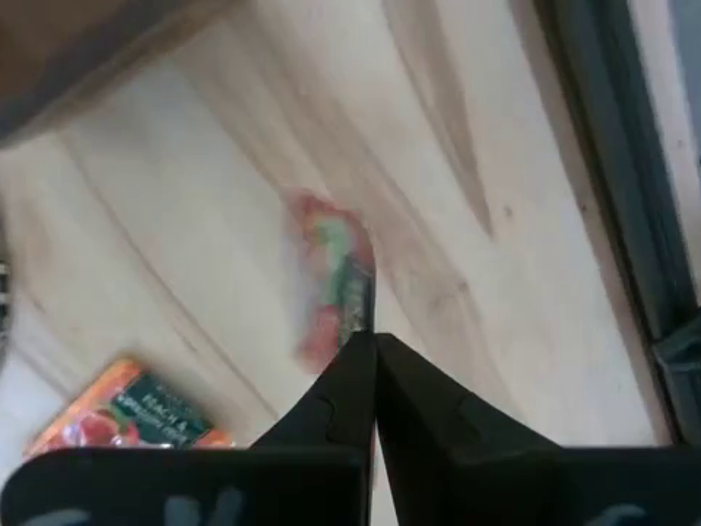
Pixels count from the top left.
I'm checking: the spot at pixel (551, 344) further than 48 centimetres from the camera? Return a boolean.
false
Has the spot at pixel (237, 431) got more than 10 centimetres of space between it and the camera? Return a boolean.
true
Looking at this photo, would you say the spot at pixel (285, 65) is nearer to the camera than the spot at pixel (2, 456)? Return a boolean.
true
